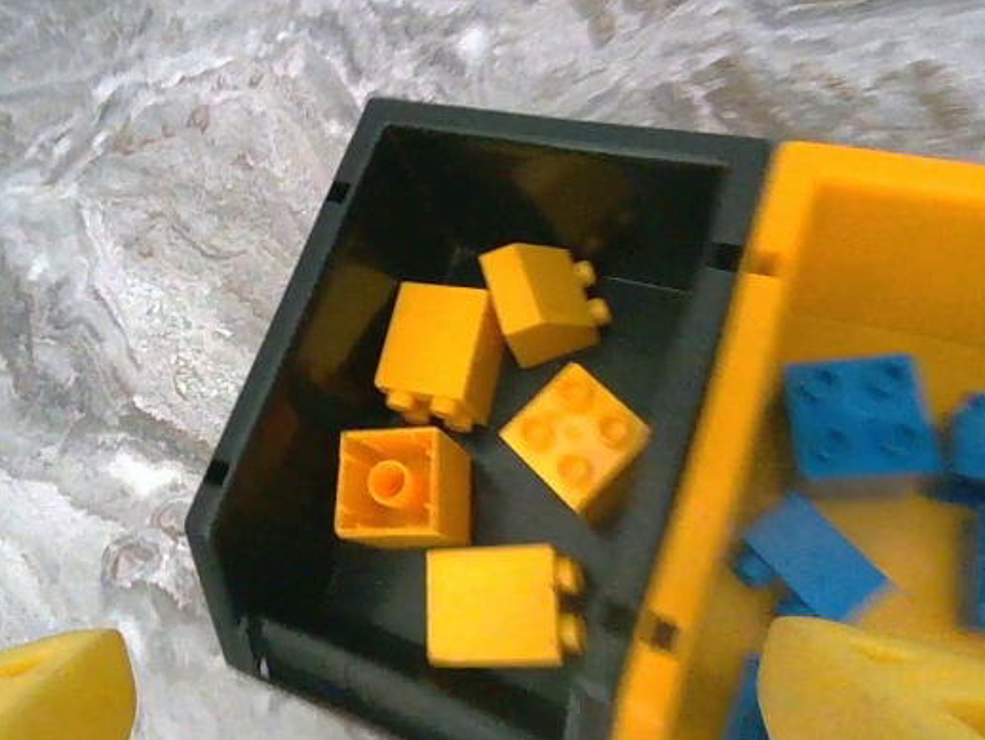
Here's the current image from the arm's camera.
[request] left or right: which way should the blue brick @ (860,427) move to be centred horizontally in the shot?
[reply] left
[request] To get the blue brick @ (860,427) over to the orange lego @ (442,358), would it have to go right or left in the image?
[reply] left
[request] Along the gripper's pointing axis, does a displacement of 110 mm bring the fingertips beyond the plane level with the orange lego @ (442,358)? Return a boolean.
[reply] false
